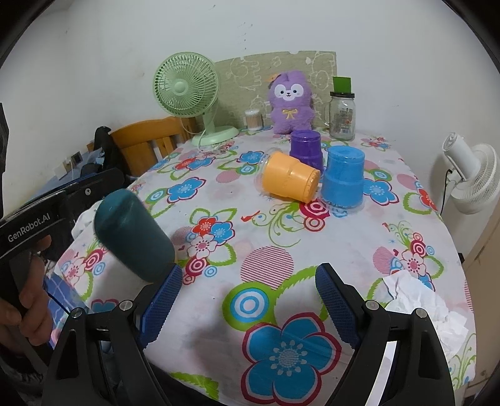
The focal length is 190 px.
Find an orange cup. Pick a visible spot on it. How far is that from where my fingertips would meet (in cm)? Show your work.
Where the fingertips would meet: at (250, 267), depth ≈ 12.9 cm
Orange cup: at (283, 176), depth ≈ 26.2 cm
Forward = object depth − fingertip depth = 26.2 − 12.9 = 13.3 cm
Right of the fingertips ≈ 4.8 cm
Down from the fingertips ≈ -8.8 cm
Straight-line distance = √(forward² + right² + down²) = √(13.3² + 4.8² + (-8.8)²) = 16.7 cm
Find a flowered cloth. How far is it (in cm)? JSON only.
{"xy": [249, 333], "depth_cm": 15.2}
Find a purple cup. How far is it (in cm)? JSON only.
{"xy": [304, 141], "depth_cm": 29.4}
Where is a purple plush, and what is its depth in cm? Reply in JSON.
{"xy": [289, 95], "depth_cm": 49.6}
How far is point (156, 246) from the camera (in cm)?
18.4
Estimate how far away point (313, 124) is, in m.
0.602
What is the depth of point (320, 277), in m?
0.108
